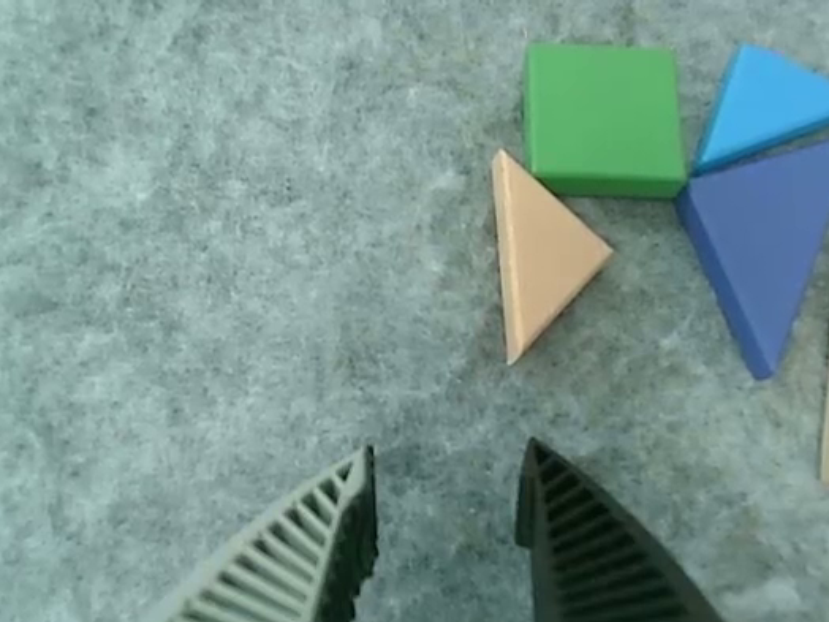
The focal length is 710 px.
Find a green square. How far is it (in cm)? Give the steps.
Pixel: (601, 102)
Edges: (523, 118), (678, 122)
Size in pixels = √((678 - 523)² + (122 - 118)²) = 155 px
Actual size ≈ 3.5 cm
Depth = focal length · actual size / size in pixels = 710 · 3.5 / 155 = 16.0 cm
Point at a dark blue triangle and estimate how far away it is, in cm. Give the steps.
Pixel: (757, 217)
Edges: (677, 211), (813, 259)
Size in pixels = √((813 - 677)² + (259 - 211)²) = 144 px
Actual size ≈ 3.1 cm
Depth = focal length · actual size / size in pixels = 710 · 3.1 / 144 = 15.3 cm
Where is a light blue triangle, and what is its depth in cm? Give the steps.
Pixel: (774, 102)
Edges: (748, 44), (784, 141)
Size in pixels = √((784 - 748)² + (141 - 44)²) = 103 px
Actual size ≈ 2.5 cm
Depth = focal length · actual size / size in pixels = 710 · 2.5 / 103 = 17.2 cm
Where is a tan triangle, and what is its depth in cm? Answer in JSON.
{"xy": [552, 254], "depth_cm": 15.3}
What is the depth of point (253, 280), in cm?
15.5
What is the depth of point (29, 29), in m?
0.163
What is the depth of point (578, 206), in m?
0.166
